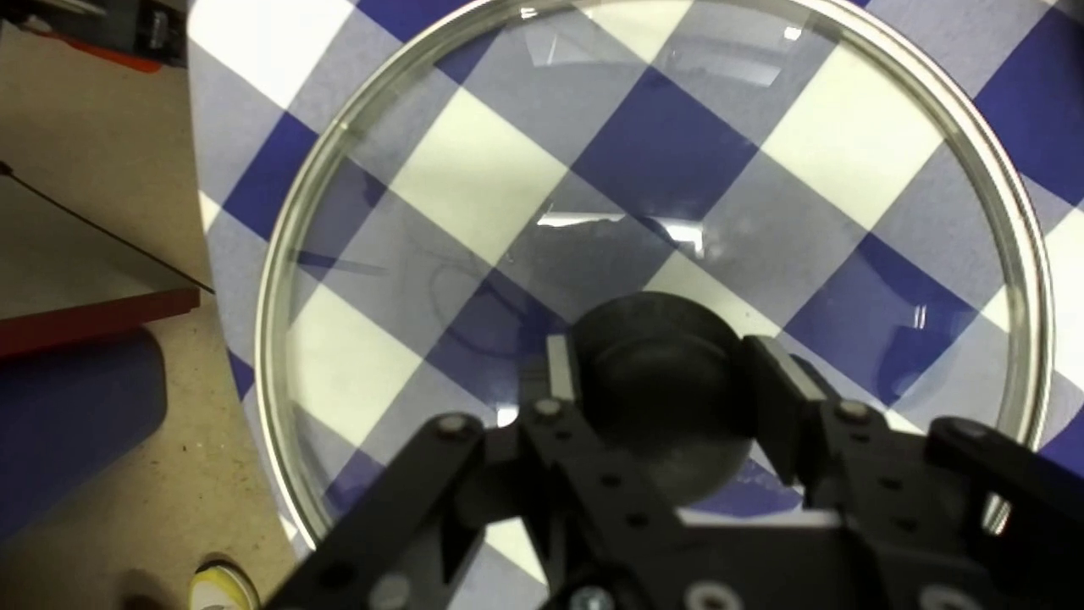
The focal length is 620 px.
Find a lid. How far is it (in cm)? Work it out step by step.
Pixel: (473, 178)
Edge pixels: (263, 291), (1021, 188)
Apparent size = √((1021 − 263)² + (291 − 188)²) = 765 px
True size ≈ 23.8 cm
Depth = focal length × true size ÷ apparent size = 620 × 23.8 ÷ 765 = 19.3 cm
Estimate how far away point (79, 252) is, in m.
1.026
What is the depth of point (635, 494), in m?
0.095
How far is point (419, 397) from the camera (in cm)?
22.1
